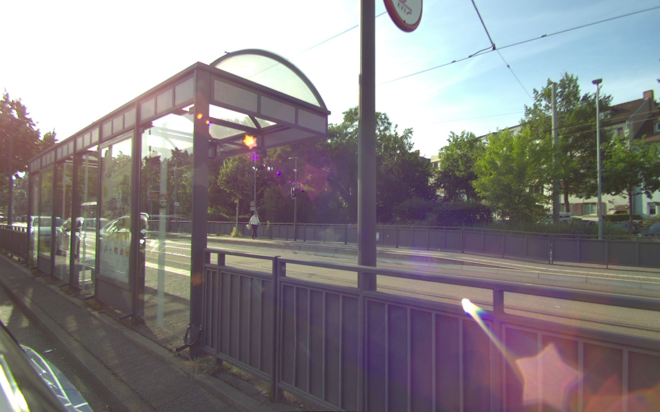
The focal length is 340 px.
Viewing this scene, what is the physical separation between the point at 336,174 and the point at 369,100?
27703 millimetres

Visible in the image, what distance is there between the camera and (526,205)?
71.0 feet

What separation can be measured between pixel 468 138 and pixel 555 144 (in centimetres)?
1058

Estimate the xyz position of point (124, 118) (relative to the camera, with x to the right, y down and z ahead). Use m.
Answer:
(-2.47, -1.03, 4.23)

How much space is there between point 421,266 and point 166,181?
9080mm

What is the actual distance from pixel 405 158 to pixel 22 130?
27877 millimetres

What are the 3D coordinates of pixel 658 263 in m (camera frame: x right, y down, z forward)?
(9.30, 1.58, 9.57)

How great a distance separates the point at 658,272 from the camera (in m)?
9.43

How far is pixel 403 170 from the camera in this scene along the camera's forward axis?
33.3 metres

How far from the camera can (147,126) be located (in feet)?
13.3

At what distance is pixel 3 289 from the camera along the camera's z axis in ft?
20.6

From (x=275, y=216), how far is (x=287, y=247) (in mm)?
16392

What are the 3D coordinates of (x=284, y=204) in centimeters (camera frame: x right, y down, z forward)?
(-370, -2, 3133)

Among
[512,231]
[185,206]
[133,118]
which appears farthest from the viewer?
[512,231]

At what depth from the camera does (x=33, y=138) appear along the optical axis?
14.0m

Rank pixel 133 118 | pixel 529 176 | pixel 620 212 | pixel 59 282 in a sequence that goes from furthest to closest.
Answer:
pixel 620 212 → pixel 529 176 → pixel 59 282 → pixel 133 118

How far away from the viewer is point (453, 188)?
1183 inches

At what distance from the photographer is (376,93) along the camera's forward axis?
2008 mm

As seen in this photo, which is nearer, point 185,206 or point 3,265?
point 185,206

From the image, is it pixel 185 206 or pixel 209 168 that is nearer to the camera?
pixel 185 206

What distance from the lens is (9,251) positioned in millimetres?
10390

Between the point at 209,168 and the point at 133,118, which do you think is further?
the point at 133,118

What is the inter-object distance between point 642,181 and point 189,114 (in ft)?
79.1
